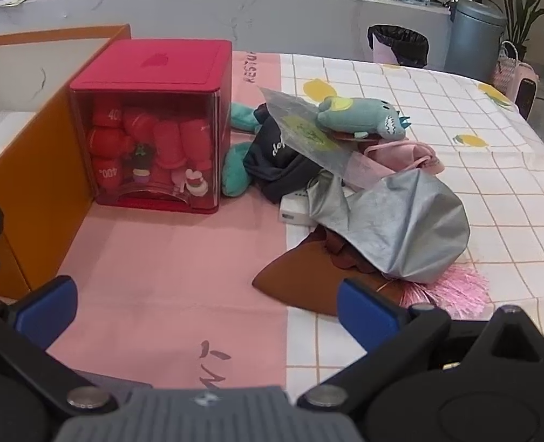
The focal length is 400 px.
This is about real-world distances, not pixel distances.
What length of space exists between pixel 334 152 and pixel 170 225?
5.86 inches

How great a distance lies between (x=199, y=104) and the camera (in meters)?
0.272

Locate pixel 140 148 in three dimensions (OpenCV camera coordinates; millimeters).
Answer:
(-101, -56, 296)

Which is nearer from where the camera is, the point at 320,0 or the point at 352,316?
the point at 352,316

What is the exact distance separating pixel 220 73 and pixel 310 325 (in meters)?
0.191

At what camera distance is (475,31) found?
1.365 meters

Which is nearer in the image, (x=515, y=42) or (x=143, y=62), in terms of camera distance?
(x=143, y=62)

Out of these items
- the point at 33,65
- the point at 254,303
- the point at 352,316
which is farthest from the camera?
the point at 33,65

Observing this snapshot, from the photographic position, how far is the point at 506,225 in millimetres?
349

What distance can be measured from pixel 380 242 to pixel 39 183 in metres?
0.251

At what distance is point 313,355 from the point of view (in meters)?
0.252

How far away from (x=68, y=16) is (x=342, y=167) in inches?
68.93

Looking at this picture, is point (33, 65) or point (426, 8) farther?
point (426, 8)

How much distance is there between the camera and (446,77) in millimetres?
609

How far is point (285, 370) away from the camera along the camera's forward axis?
243 mm

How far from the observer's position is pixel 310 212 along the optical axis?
1.074 feet

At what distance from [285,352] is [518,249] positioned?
239mm

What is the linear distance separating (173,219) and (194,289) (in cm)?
7.3

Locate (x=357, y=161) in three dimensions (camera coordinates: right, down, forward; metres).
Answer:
(0.074, -0.050, 0.342)

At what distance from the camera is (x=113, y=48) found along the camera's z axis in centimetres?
31.8

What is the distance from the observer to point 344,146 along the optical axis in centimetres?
34.9

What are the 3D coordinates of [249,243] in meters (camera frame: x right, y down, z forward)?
(-0.017, 0.017, 0.314)

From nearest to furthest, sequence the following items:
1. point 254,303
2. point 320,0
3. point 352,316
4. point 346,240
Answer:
point 352,316, point 254,303, point 346,240, point 320,0
